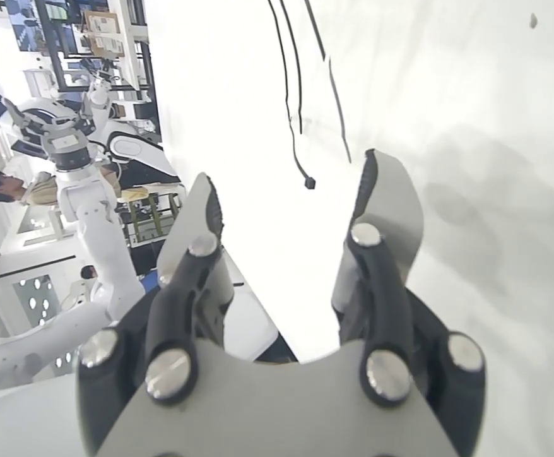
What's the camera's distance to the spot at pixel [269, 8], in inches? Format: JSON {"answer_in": 7.6}
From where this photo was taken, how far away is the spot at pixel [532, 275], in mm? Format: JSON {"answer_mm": 107}
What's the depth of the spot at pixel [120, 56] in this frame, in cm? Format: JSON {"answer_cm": 154.6}
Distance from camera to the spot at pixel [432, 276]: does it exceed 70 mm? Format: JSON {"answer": true}
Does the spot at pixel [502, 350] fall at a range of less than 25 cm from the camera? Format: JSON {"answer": true}
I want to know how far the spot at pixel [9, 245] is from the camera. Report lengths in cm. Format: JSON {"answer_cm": 507.8}
